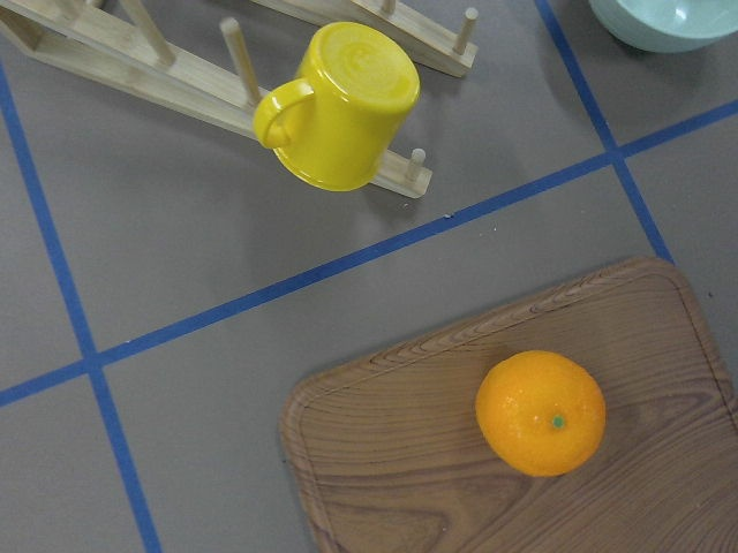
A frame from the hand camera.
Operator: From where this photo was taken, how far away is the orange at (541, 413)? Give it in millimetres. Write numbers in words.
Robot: three hundred five millimetres
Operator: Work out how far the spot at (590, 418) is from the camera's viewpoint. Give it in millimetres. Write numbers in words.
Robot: three hundred four millimetres
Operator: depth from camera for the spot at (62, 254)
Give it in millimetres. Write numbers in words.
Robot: three hundred seventy-three millimetres
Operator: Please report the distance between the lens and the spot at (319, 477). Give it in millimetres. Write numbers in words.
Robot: three hundred forty-five millimetres
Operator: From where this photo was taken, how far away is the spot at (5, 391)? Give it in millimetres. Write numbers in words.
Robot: three hundred fifty-nine millimetres
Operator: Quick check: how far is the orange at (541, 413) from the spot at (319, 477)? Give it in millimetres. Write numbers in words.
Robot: one hundred forty-five millimetres
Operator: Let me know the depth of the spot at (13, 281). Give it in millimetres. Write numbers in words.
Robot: three hundred sixty-nine millimetres
